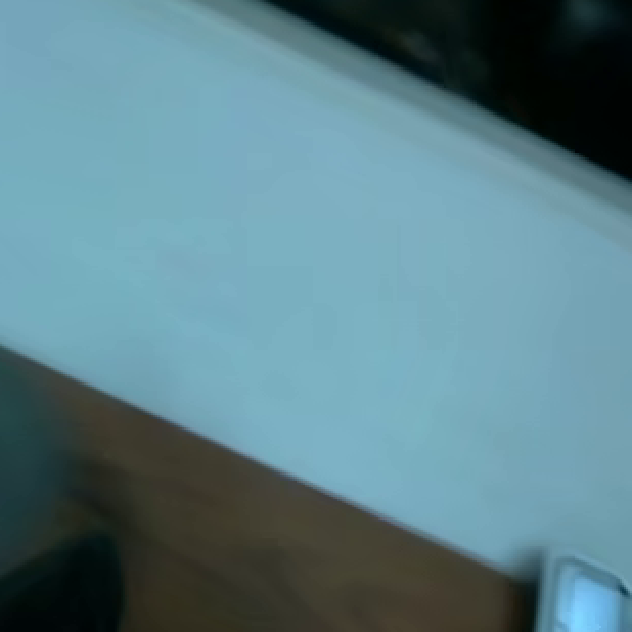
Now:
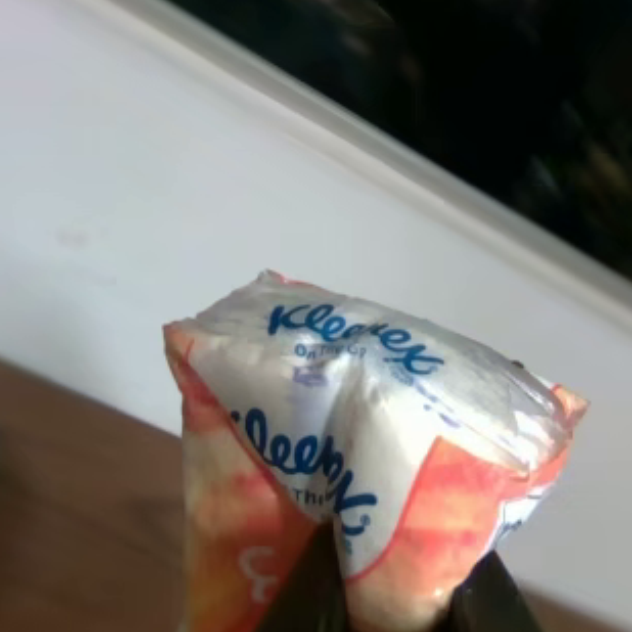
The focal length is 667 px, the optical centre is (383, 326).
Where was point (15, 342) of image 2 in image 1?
[143, 386]
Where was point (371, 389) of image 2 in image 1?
moved
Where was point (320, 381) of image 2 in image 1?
moved
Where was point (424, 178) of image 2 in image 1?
[569, 182]
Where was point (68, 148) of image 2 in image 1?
[193, 178]
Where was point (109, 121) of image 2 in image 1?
[232, 147]
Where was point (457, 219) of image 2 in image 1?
[609, 225]
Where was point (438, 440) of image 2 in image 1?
moved
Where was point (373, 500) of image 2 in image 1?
moved
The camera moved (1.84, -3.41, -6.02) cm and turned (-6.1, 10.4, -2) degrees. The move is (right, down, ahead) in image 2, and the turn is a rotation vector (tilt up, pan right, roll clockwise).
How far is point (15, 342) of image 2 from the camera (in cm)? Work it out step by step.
In image 1: (143, 386)
Lens distortion: small
With the camera's turn undone = (143, 386) rotated by (6.1, -10.4, 2) degrees = (-5, 305)
Disparity in y = 305 − 342 = -37 px
Pixels from centre = 305 − 326 = -21 px
Depth = (focal length × move down − pixels from centre × move ahead) ÷ disparity = (667 × (-3.41) − (-21) × (-6.02)) ÷ (-37) = (-2274.47 − 126.42) ÷ (-37) = -2400.89 ÷ (-37) = 64.9 cm
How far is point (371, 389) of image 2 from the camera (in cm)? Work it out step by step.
In image 1: it moved, so can't triangulate
Estimated depth ≈ 8.0 cm
